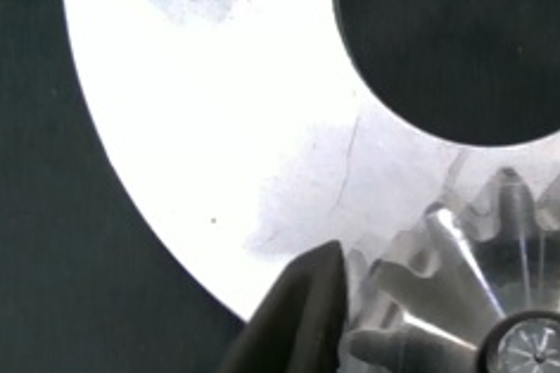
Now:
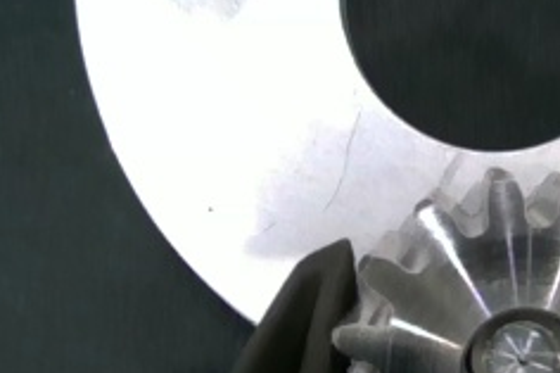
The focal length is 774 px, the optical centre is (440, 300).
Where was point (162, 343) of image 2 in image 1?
[153, 346]
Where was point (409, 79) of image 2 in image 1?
[401, 75]
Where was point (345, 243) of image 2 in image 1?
[335, 244]
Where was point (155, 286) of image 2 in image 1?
[145, 288]
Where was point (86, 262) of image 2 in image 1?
[74, 265]
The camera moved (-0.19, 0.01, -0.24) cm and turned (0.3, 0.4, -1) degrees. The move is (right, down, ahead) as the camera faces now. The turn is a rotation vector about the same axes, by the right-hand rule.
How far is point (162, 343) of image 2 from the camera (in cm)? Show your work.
In image 1: (153, 346)
Lens distortion: small
Corrected for the turn = (153, 346) rotated by (-0.3, -0.4, 1) degrees = (146, 345)
Disparity in x = 146 - 162 = -16 px
Pixels from centre = 146 - 440 = -294 px
Depth = (focal length * move right - pixels from centre * move ahead) / disparity = (774 * (-0.19) - (-294) * (-0.24)) / (-16) = (-147.06 - 70.56) / (-16) = -217.62 / (-16) = 13.6 cm
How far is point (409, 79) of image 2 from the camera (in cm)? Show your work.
In image 1: (401, 75)
Lens distortion: small
Corrected for the turn = (401, 75) rotated by (-0.3, -0.4, 1) degrees = (400, 79)
Disparity in x = 400 - 409 = -9 px, too small to triangulate
Depth ~ 12.9 cm
